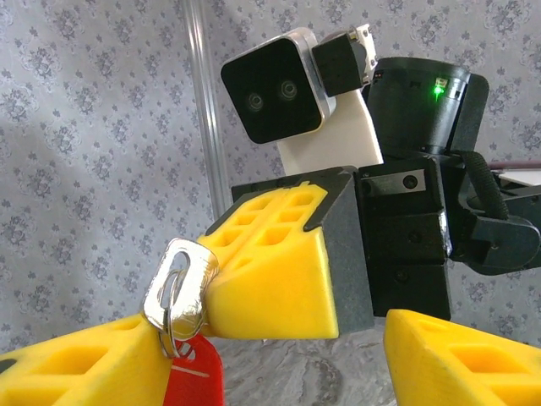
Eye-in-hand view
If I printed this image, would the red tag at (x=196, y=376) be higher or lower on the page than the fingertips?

The red tag at (x=196, y=376) is lower in the image.

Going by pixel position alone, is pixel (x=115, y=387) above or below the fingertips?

Pixel (x=115, y=387) appears below the fingertips in the picture.

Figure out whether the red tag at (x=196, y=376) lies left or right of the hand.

Relative to my fingers, the red tag at (x=196, y=376) is on my left.

